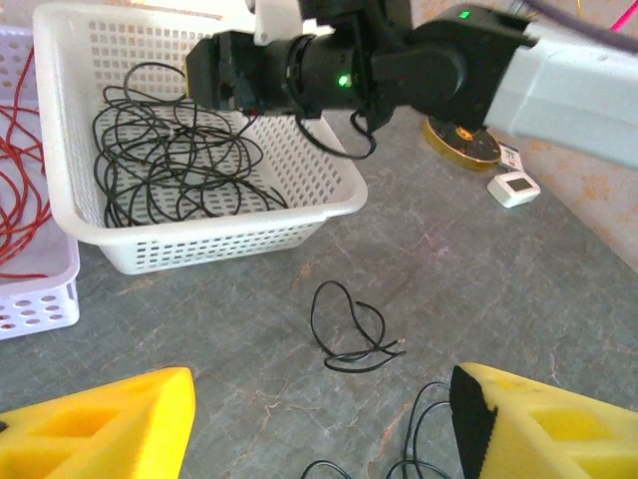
depth to the spot at pixel (530,384) ... 7.7 cm
the spot at pixel (553,50) z-depth ... 21.0 cm
the spot at pixel (105,351) / the spot at pixel (530,384) distance ... 32.6 cm
the spot at pixel (636,201)/the spot at pixel (70,430) farther from lens ... the spot at pixel (636,201)
dist the spot at pixel (145,116) to the spot at pixel (103,56) ... 8.1 cm
the spot at pixel (103,56) camera range ... 47.2 cm
